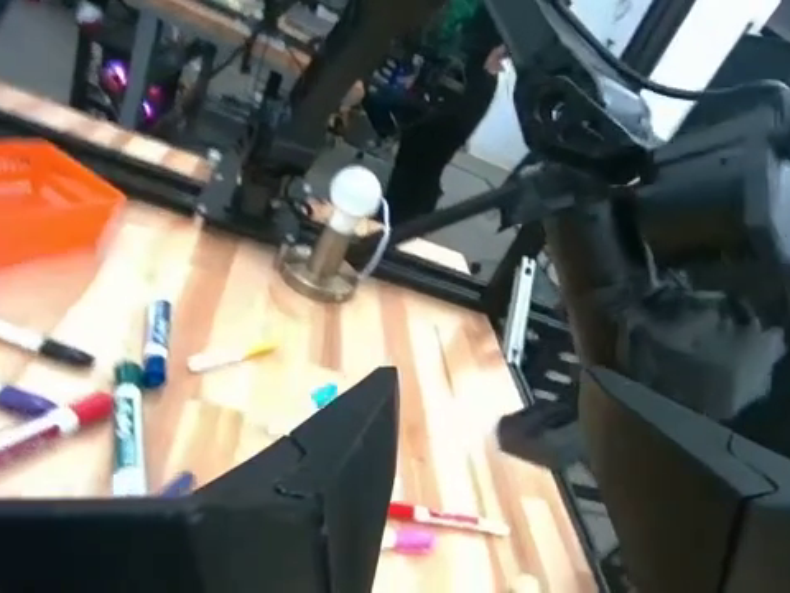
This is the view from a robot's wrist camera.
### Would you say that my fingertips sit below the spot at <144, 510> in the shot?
No.

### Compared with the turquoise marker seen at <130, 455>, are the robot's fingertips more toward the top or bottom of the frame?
Top.

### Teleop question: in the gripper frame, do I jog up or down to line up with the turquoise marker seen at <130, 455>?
Down.

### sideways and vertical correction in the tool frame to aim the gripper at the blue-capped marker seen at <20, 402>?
29.5 centimeters to the left and 12.9 centimeters down.

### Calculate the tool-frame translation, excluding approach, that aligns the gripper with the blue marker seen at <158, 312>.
26.7 centimeters to the left and 11.5 centimeters down.

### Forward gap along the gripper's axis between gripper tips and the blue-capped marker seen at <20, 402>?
21.1 centimeters.

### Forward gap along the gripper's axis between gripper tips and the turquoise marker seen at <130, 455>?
19.5 centimeters.

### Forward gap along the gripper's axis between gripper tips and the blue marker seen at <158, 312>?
34.3 centimeters.

